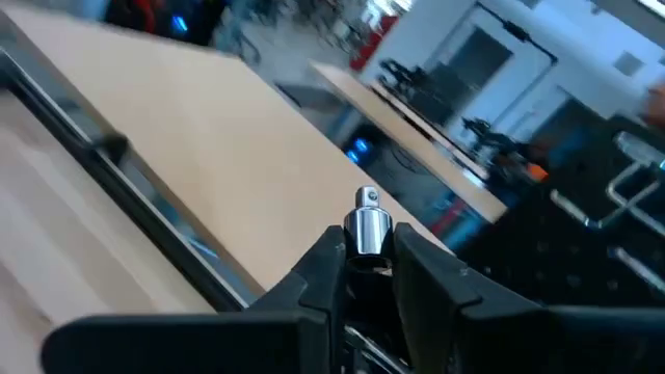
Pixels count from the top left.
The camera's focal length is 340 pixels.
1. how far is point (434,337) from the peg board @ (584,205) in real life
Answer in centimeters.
around 19.1 cm
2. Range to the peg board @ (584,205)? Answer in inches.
around 8.0 in
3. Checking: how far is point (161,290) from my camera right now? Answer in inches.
around 16.1 in
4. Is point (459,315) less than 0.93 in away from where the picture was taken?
no
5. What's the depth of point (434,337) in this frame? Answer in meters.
around 0.069 m
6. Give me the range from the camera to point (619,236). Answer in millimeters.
around 188 mm
